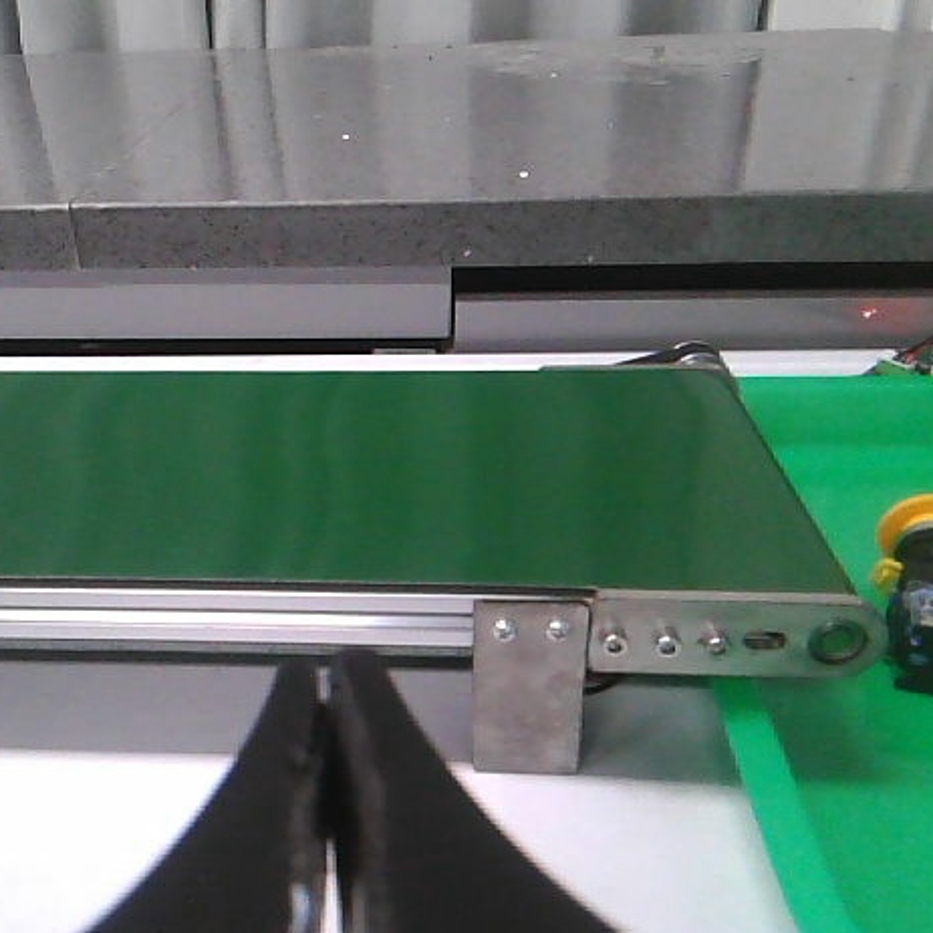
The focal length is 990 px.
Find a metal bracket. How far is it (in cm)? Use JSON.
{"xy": [528, 688], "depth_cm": 30.5}
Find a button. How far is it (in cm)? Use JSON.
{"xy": [927, 587], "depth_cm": 34.5}
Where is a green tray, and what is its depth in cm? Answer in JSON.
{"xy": [831, 805], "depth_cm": 30.5}
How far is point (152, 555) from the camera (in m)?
0.317
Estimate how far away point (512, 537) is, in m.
0.317
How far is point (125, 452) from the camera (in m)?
0.377
